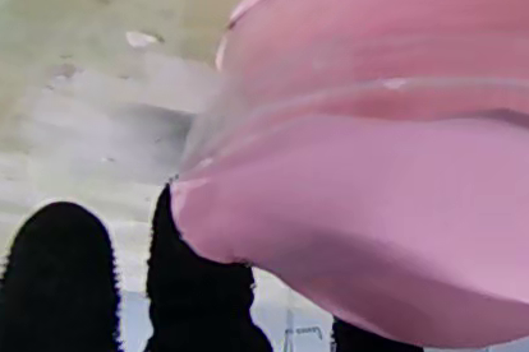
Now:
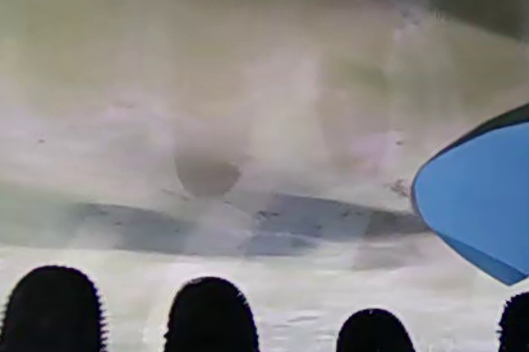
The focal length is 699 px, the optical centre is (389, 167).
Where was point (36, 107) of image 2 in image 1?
out of view
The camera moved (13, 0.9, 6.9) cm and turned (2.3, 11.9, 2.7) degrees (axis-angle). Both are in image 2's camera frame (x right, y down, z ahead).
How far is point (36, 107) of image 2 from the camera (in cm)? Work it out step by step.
Same point in image 1: out of view, so can't triangulate
Depth by eye ≈ 10.6 cm
